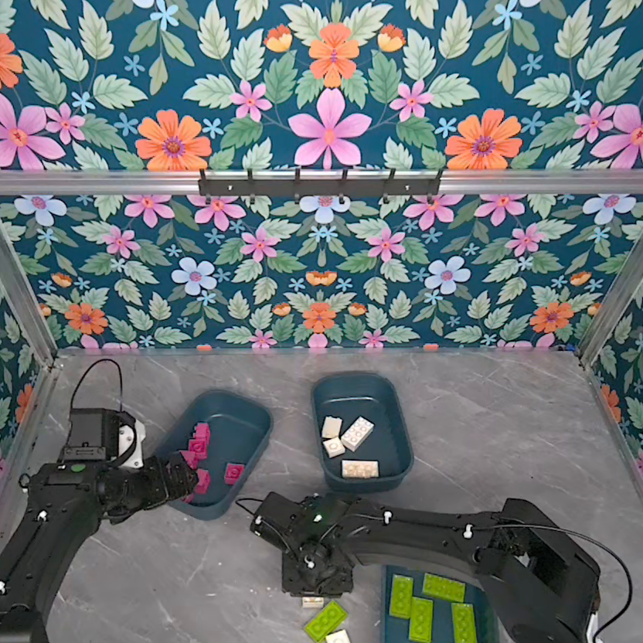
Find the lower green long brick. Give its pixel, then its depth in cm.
(332, 614), 87.0 cm
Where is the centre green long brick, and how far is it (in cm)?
(403, 595), 88.4 cm
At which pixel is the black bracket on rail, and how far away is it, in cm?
(297, 188), 93.3 cm
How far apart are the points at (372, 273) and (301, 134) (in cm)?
31.3
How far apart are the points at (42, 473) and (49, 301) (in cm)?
64.7
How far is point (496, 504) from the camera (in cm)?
99.8
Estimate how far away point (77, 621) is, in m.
0.872
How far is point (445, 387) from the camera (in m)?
1.167
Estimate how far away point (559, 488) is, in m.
1.015
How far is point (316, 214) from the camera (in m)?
1.013
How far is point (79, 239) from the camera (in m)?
1.044
